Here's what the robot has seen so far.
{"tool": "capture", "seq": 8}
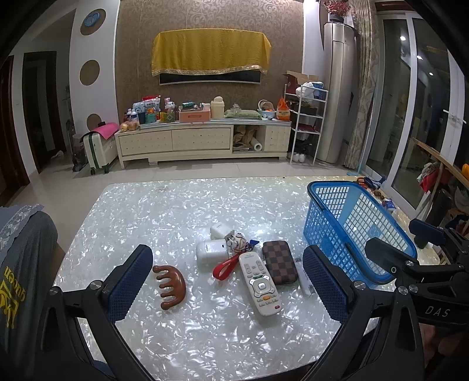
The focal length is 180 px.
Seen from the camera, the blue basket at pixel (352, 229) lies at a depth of 391 millimeters.
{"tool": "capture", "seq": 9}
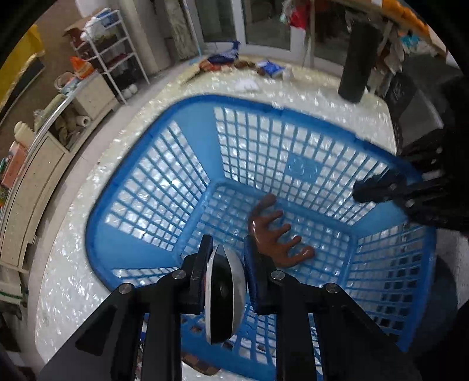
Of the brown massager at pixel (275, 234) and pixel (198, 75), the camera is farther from pixel (198, 75).
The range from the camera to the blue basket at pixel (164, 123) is 142 millimeters.
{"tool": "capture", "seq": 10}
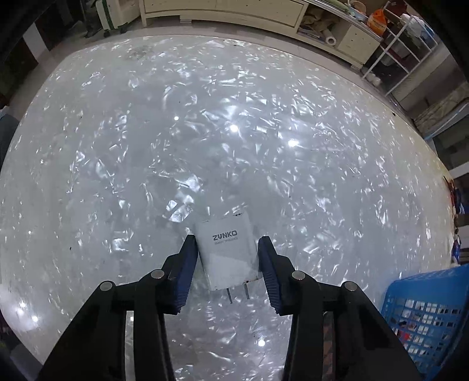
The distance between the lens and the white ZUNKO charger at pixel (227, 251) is 97 millimeters.
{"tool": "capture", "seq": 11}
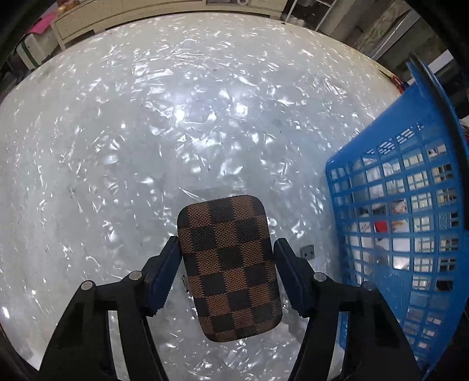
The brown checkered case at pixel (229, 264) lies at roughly 107 millimeters from the camera.
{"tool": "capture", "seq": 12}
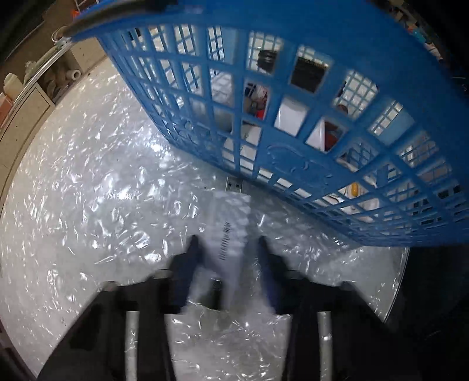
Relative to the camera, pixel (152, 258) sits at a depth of 123 millimeters.
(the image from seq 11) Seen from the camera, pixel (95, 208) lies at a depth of 115 millimeters.
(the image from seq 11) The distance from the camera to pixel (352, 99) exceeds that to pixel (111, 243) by 74 millimeters.
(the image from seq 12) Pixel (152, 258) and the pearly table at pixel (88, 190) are 99 millimeters apart.
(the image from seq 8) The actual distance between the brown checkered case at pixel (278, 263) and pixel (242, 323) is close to 145 millimeters.
